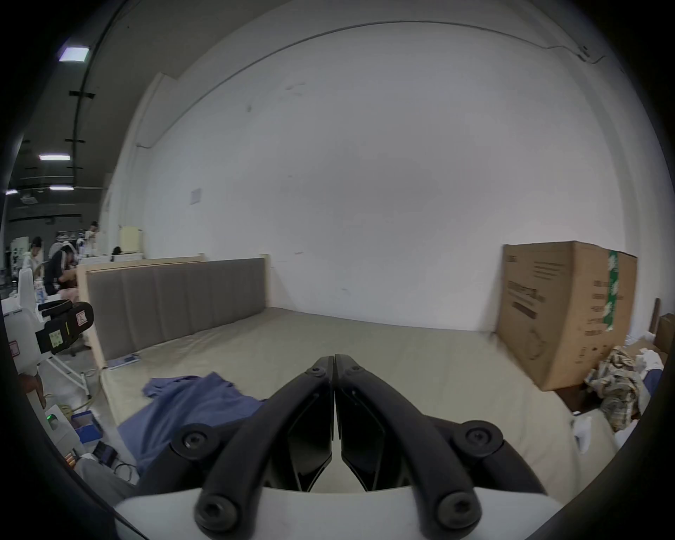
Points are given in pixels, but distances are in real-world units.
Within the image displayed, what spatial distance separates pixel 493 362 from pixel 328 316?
0.964 m

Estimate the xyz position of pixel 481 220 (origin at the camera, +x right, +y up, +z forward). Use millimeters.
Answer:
(791, 275, 892)

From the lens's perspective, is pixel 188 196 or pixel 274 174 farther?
pixel 188 196

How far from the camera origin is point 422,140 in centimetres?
95.6

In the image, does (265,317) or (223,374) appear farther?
(265,317)

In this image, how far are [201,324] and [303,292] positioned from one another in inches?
26.94

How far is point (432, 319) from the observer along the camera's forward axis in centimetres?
104.4

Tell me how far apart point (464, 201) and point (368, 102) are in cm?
91.5

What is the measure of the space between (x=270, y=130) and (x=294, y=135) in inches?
11.35

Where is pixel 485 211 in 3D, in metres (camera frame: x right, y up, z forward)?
(0.817, 0.329, 0.876)

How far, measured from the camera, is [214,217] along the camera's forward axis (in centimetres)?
163.4

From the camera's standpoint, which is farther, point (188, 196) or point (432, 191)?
point (188, 196)

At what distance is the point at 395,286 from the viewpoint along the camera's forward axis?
3.638 ft

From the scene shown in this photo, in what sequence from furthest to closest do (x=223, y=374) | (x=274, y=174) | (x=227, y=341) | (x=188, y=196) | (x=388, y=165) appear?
(x=188, y=196)
(x=274, y=174)
(x=388, y=165)
(x=227, y=341)
(x=223, y=374)

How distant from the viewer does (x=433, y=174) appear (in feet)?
3.160

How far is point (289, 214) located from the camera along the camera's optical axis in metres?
1.324

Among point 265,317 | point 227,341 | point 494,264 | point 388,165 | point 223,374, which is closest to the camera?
point 223,374

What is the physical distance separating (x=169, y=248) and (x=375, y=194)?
270.7 centimetres

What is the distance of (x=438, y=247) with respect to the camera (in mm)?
1001

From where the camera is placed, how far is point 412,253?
1.058 meters

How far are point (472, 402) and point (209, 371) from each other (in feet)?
2.799

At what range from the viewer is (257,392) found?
49.2 centimetres

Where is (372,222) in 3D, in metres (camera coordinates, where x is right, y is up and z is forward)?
(0.201, 0.279, 1.123)
